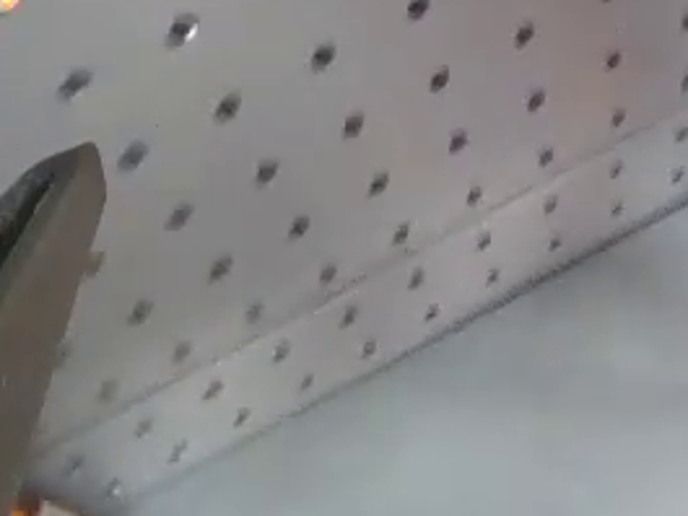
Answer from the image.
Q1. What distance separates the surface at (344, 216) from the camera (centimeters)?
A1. 23.9cm

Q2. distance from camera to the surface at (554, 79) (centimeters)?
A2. 23.0cm

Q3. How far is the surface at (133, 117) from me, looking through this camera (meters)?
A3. 0.184m

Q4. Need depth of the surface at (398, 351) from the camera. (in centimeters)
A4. 30.4cm

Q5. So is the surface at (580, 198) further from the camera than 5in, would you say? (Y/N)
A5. Y

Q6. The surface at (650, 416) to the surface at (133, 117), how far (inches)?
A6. 7.4in

